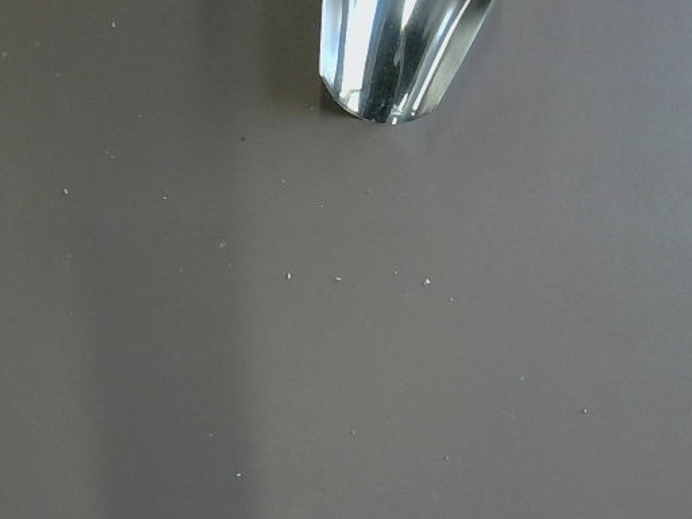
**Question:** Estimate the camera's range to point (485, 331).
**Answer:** 37 centimeters

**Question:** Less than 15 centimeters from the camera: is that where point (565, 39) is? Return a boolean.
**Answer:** false

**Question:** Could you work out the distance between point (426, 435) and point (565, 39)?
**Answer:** 24 centimeters

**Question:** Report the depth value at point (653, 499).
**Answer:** 38 centimeters

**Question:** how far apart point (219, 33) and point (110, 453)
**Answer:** 25 centimeters

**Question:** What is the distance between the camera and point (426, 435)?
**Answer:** 37 centimeters

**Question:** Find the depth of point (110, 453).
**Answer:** 37 centimeters

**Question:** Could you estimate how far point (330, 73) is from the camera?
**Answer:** 34 centimeters

